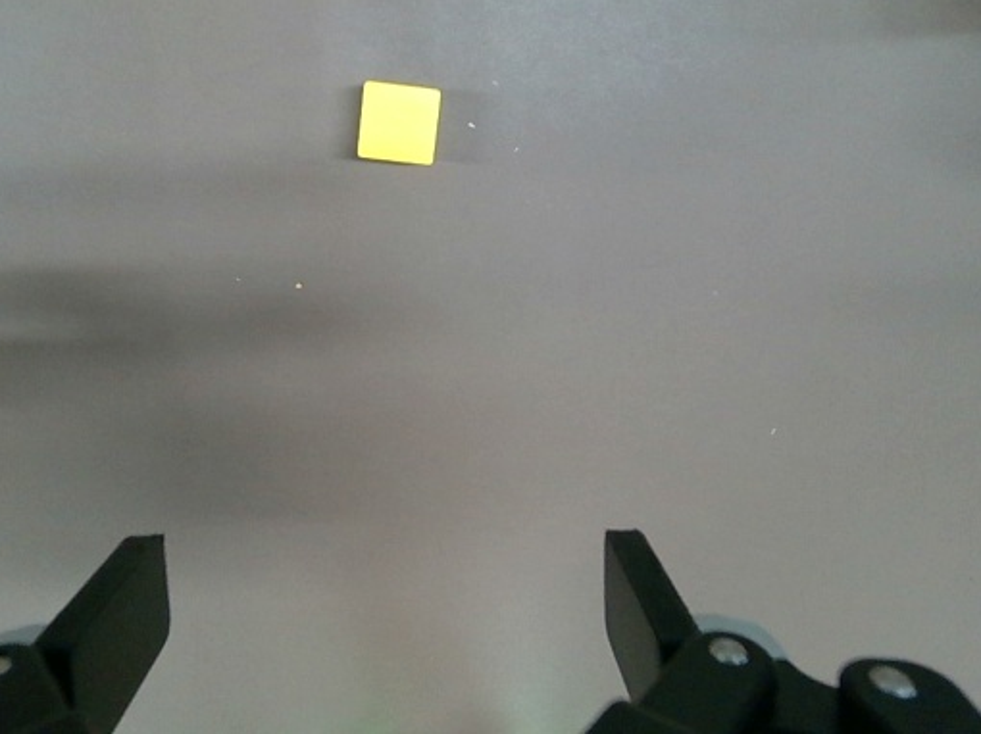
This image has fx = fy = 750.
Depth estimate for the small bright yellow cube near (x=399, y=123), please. About 478 millimetres.
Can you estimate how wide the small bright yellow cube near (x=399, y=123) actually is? roughly 51 millimetres
